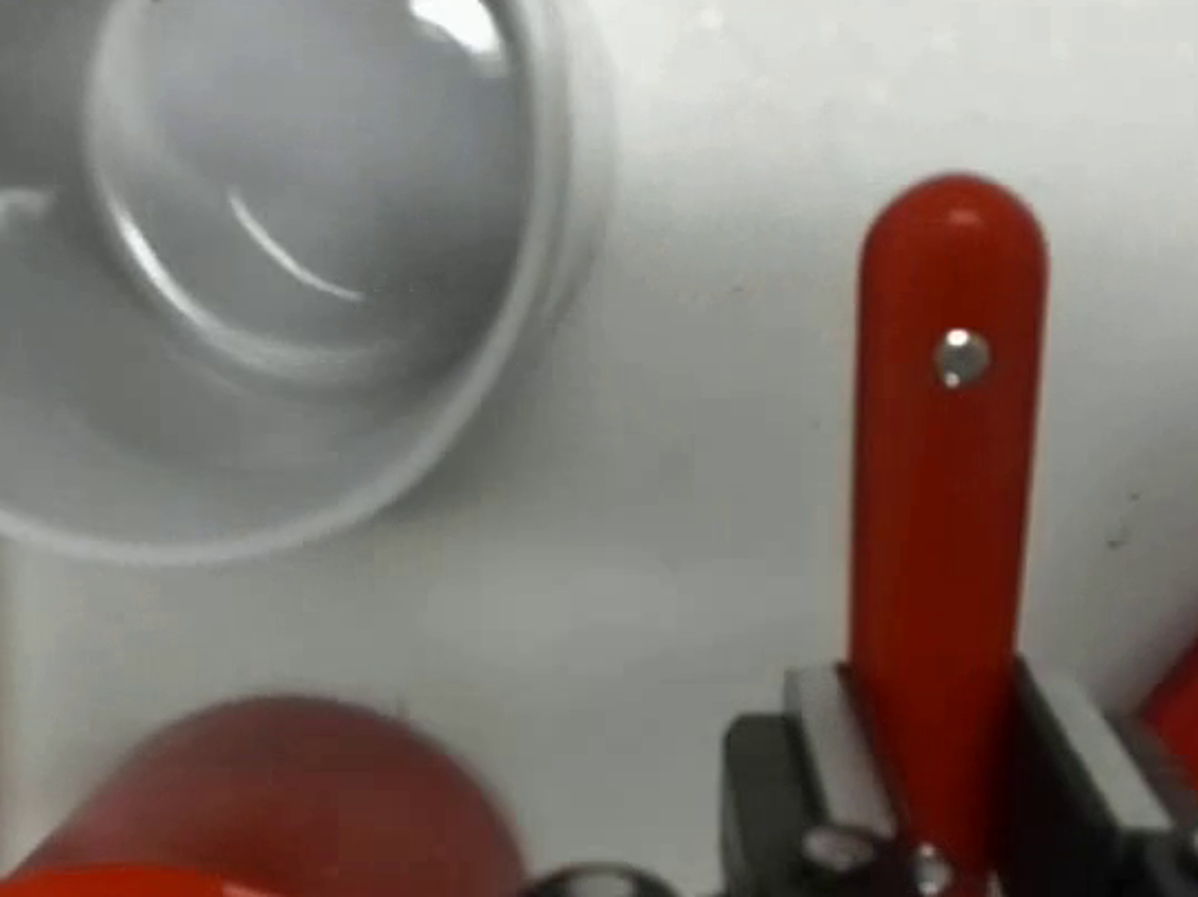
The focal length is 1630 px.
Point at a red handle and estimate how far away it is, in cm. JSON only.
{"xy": [954, 257], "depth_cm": 14.5}
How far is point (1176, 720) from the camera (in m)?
0.240
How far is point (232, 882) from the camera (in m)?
0.179
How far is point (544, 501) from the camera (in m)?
0.257
